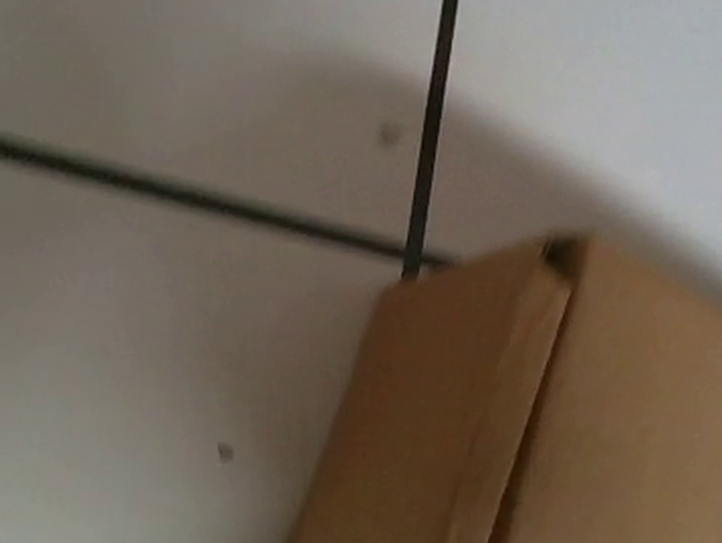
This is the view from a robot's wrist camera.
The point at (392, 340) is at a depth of 149 mm.
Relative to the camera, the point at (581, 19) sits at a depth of 193 mm.
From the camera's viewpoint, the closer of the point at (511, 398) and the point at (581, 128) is the point at (511, 398).
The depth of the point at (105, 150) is 141 mm.
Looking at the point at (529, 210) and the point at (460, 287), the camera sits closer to the point at (460, 287).
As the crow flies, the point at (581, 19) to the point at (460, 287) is 94 mm.
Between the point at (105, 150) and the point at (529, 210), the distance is 92 mm.
